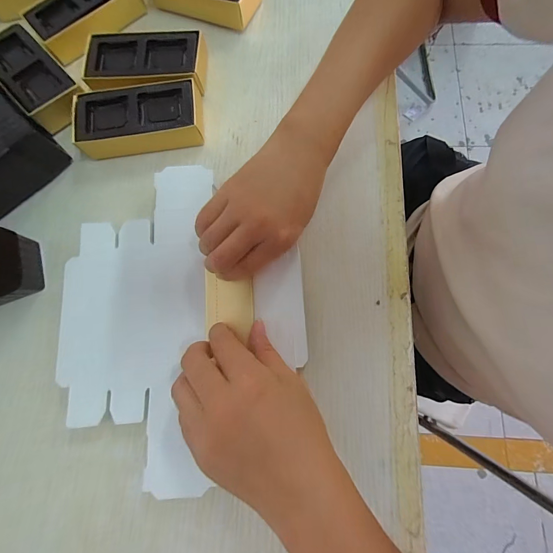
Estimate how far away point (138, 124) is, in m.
0.290
